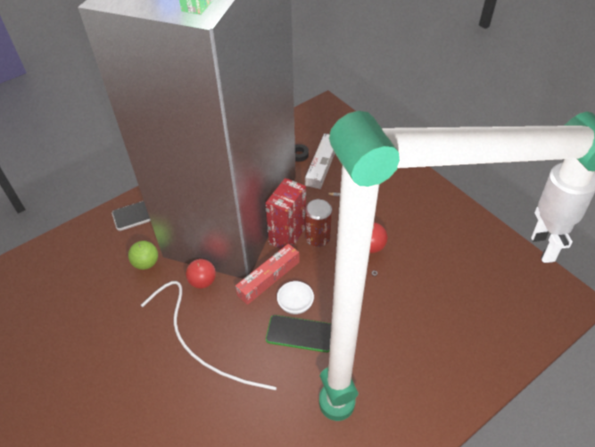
Query: Please determine how far apart the phone seen at column 299, row 333 and the can seen at column 318, row 222 are. (in meters) Leave out the unit.
Result: 0.28
Query: Distance of the spot at column 273, row 339 relative to the box seen at column 286, row 213? (in meters) Leave out the unit.
Result: 0.30
Query: How long would a straight line from the spot at column 149, row 310 to the spot at column 214, row 249 be? (in meters) Leave out the unit.
Result: 0.22
Query: Estimate the distance that separates the spot at column 297, row 100 and the spot at column 291, row 268. (in meters) Leave out the unit.
Result: 1.66
Query: Please determine how far apart the spot at column 226, row 392 and the spot at column 265, row 132 are. (in meters) Leave out the unit.
Result: 0.58
Query: what is distance of the can seen at column 318, row 222 to the camera
(in meters) Leave out the unit.
Result: 1.39
Query: What's the distance from my viewpoint to the phone seen at column 299, row 333? (in meters) Leave out the unit.
Result: 1.31
